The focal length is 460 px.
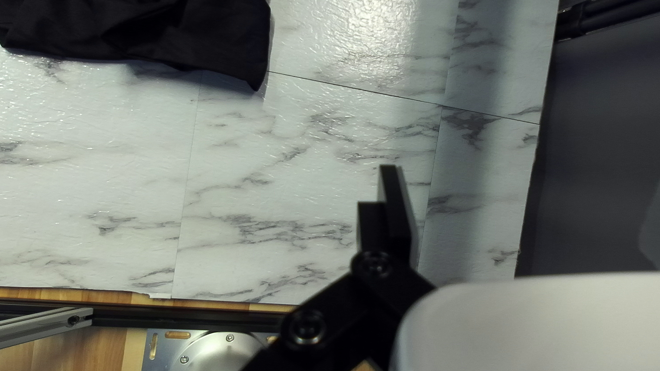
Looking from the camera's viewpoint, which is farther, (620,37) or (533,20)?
(533,20)

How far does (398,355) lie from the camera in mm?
74

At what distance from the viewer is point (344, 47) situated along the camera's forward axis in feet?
1.817

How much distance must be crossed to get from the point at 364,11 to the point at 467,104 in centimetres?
18.4

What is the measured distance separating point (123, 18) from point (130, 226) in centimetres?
22.1

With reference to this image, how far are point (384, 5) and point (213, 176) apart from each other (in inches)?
11.70

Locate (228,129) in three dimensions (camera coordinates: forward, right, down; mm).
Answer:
(528, -118, -65)

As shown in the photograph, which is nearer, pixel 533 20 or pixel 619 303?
pixel 619 303

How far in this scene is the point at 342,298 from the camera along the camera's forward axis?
4.08 inches

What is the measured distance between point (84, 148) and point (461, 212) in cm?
46.7

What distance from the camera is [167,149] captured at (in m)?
0.513

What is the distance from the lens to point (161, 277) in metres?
0.525

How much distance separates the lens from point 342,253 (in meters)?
0.580

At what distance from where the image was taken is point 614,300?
7.5 centimetres

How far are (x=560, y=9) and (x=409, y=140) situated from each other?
30.0 cm

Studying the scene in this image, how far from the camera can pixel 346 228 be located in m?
0.578

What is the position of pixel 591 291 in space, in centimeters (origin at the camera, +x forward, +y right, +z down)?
(7.7, 4.4, 1.8)

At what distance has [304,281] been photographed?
570mm

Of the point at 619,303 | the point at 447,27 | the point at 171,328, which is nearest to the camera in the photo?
the point at 619,303

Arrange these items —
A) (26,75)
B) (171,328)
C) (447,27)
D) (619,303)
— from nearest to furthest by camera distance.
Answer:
(619,303) < (26,75) < (171,328) < (447,27)

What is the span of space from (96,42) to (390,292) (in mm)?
488

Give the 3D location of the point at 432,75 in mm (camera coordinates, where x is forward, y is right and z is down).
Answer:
(589, 134, -143)
